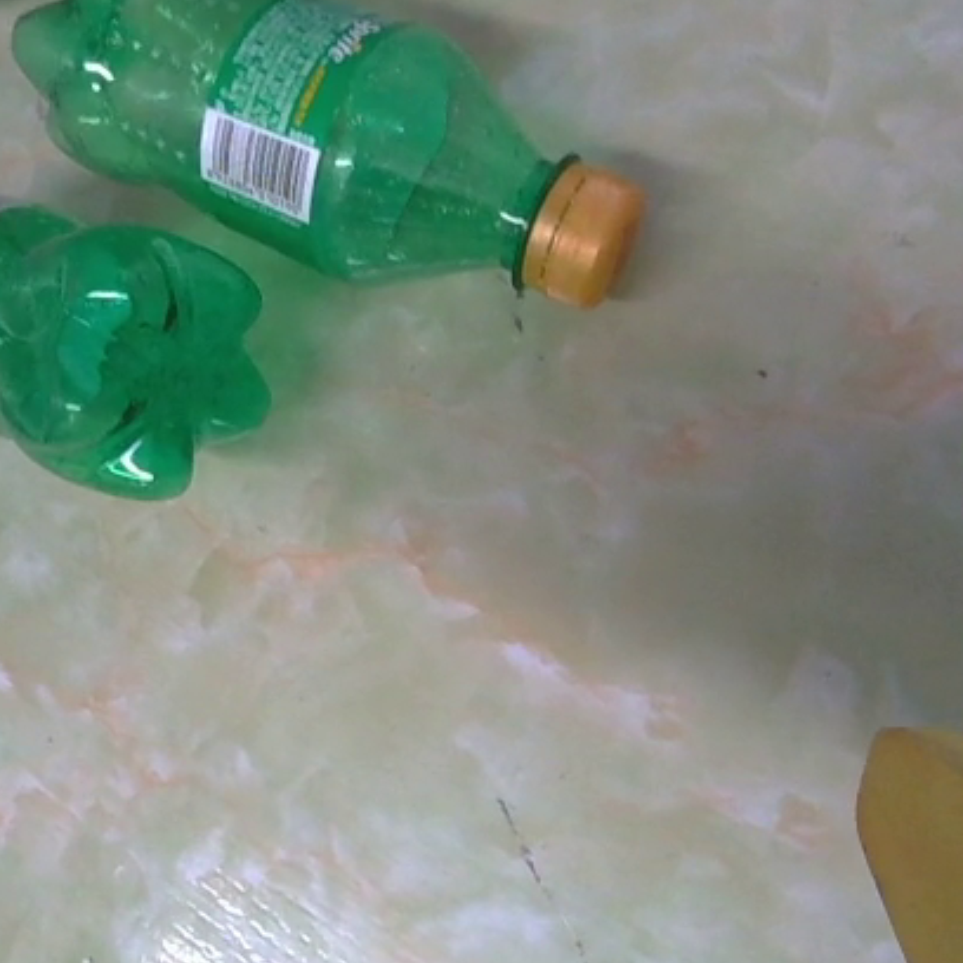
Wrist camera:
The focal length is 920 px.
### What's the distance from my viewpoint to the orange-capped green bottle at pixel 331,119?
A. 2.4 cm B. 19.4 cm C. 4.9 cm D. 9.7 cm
B

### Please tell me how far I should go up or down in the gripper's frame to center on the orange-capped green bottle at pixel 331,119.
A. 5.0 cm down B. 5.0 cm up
B

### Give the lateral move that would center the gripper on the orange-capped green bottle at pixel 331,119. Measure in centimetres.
1.3 cm left

